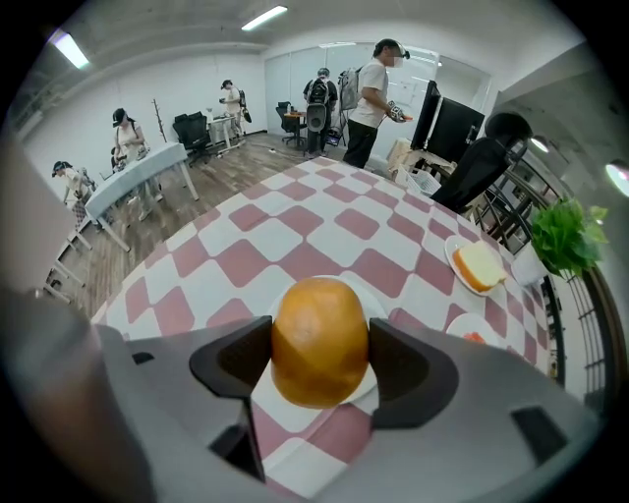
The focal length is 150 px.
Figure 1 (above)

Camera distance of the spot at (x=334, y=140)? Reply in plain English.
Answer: The spot at (x=334, y=140) appears at a camera distance of 2.26 m.
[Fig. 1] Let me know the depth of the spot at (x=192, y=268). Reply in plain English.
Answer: The photo places the spot at (x=192, y=268) at a depth of 0.20 m.
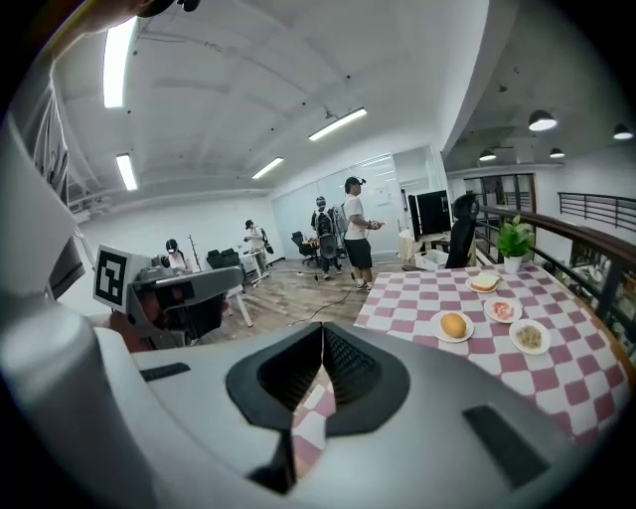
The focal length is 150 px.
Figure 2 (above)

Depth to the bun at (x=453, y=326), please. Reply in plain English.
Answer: Relative to the camera, the bun at (x=453, y=326) sits at a depth of 0.34 m.
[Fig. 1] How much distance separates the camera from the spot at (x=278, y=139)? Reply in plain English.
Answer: The camera sees the spot at (x=278, y=139) at a depth of 2.34 m.
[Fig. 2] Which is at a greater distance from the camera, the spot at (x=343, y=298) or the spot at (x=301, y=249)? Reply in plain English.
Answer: As for the spot at (x=343, y=298) and the spot at (x=301, y=249), the farther away is the spot at (x=301, y=249).
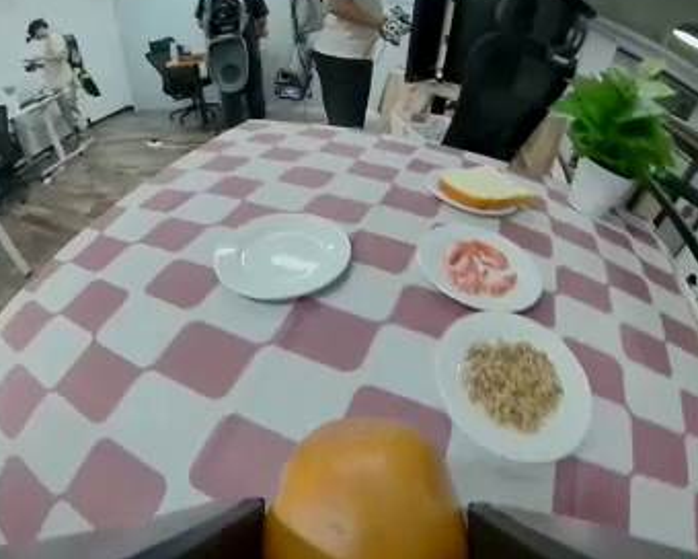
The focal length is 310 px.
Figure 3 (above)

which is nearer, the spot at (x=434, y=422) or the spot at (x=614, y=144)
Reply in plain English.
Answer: In the depth comparison of the spot at (x=434, y=422) and the spot at (x=614, y=144), the closer one is the spot at (x=434, y=422).
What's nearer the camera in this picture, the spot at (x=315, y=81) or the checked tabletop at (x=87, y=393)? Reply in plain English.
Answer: Of the spot at (x=315, y=81) and the checked tabletop at (x=87, y=393), the shallower in depth is the checked tabletop at (x=87, y=393).
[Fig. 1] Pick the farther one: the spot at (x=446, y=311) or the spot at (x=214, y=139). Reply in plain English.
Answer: Of the two, the spot at (x=446, y=311) and the spot at (x=214, y=139), the farther is the spot at (x=214, y=139).
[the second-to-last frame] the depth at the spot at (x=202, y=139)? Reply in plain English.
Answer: The camera is separated from the spot at (x=202, y=139) by 2.49 m.
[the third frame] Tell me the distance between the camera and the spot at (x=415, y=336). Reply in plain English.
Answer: The z-distance from the camera to the spot at (x=415, y=336) is 0.29 m.
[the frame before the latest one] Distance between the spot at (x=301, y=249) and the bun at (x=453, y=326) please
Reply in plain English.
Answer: The actual distance between the spot at (x=301, y=249) and the bun at (x=453, y=326) is close to 4.35 m.
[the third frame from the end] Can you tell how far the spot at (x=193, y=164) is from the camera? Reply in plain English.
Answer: The depth at the spot at (x=193, y=164) is 2.01 m.
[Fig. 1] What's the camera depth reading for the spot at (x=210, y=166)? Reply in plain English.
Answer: From the look of it, the spot at (x=210, y=166) is 1.89 m from the camera.
